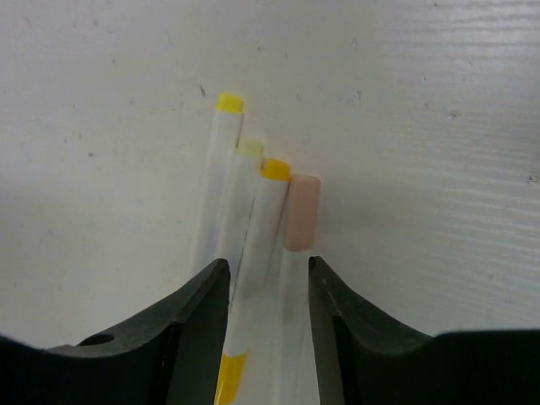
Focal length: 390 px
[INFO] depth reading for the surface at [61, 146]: 207 millimetres
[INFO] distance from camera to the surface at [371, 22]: 142 millimetres
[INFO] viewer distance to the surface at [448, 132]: 138 millimetres
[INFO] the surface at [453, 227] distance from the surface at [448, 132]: 35 millimetres
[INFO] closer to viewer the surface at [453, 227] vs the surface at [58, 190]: the surface at [453, 227]
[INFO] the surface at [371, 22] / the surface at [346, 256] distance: 90 millimetres
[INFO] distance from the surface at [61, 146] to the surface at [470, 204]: 199 millimetres
